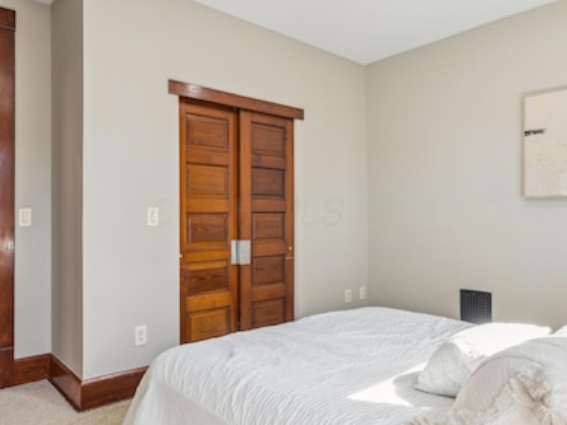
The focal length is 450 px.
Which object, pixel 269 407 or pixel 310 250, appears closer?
pixel 269 407

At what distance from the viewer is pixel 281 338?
196cm

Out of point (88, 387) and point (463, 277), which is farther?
point (463, 277)

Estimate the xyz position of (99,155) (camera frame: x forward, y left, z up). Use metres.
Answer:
(2.61, 1.12, 0.35)

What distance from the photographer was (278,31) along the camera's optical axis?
361cm

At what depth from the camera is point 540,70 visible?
3302mm

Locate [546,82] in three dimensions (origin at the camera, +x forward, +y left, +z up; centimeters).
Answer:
(328, -181, 91)

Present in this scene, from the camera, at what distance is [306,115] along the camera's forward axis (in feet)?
12.7

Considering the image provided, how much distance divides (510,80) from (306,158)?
1616mm

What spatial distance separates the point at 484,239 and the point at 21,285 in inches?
134

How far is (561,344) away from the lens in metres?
1.15

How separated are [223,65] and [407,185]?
6.36ft

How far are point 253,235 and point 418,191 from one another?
60.2 inches

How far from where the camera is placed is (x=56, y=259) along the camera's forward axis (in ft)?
9.61

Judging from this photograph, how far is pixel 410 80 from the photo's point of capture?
407 cm

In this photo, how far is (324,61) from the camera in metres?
4.04

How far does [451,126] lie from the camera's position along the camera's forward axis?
379 centimetres

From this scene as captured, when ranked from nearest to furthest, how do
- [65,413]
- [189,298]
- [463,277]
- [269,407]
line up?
[269,407] → [65,413] → [189,298] → [463,277]

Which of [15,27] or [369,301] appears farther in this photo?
[369,301]

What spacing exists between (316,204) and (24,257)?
7.64ft

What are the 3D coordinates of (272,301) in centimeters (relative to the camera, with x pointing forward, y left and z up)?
(367, 10, -73)

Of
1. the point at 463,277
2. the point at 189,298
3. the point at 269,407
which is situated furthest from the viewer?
the point at 463,277

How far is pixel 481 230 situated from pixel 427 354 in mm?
2132
